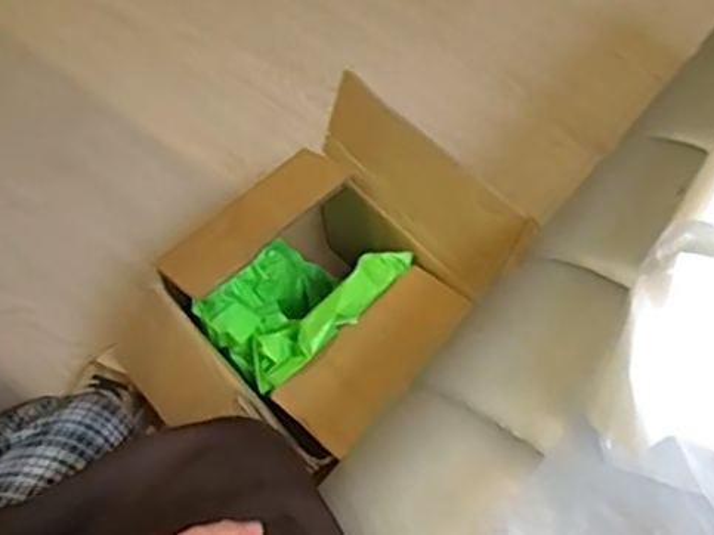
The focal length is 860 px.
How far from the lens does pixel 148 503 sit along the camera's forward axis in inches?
20.42

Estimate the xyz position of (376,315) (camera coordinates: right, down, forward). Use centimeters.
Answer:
(2.0, 4.9, 87.5)

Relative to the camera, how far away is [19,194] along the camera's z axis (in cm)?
132.8

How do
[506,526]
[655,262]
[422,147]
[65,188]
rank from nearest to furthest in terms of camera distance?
[506,526], [655,262], [422,147], [65,188]

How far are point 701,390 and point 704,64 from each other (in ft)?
1.239

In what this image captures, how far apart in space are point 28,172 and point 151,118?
20.6cm

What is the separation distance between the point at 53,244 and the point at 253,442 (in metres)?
0.838

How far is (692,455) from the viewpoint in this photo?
0.456m

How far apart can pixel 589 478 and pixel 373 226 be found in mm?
650

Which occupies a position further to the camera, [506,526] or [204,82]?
[204,82]

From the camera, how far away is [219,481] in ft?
1.743

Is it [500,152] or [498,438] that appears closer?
[498,438]

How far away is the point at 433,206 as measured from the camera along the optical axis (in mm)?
852

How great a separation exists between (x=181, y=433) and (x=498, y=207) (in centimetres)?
39.0

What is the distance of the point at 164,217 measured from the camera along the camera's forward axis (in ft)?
4.301

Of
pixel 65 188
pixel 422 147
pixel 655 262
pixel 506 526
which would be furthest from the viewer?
pixel 65 188

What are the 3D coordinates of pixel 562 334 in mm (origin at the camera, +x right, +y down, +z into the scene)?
(149, 49, 615)

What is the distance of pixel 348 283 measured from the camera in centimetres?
85.8

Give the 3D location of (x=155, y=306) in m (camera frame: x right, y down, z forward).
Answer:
(-0.205, 0.040, 0.884)

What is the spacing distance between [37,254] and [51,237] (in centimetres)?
3.6

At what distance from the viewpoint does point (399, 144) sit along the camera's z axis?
33.33 inches

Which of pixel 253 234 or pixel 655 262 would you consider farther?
pixel 253 234

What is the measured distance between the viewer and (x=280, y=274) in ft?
3.096
